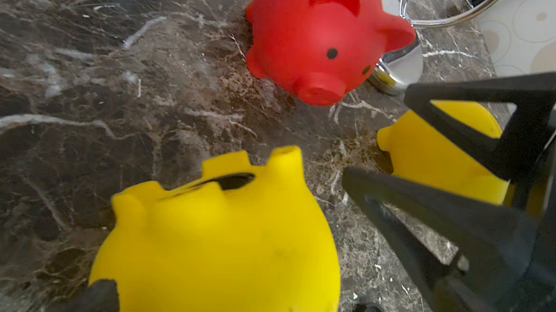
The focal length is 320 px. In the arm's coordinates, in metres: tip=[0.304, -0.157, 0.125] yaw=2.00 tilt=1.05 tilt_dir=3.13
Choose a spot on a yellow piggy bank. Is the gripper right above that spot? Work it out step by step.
Yellow piggy bank: at (216, 277)
Going straight down, the gripper lands at: (230, 293)
Offset right in the image ≈ -0.006 m
Offset up in the image ≈ 0.005 m
Image right, in the arm's axes = (cos(yaw), sin(yaw)) = (cos(2.00), sin(2.00)) = (-0.416, 0.909)
Image up, in the arm's axes = (-sin(yaw), cos(yaw)) = (-0.909, -0.416)
Move = offset right × image right + offset up × image up = -0.006 × (-0.416, 0.909) + 0.005 × (-0.909, -0.416) = (-0.002, -0.008) m
Target = tip + move = (0.304, -0.157) + (-0.002, -0.008) = (0.302, -0.165) m
Distance to move = √((-0.002)² + (-0.008)²) = 0.008 m
Lined up (within 0.02 m)? 0.008 < 0.02, so yes
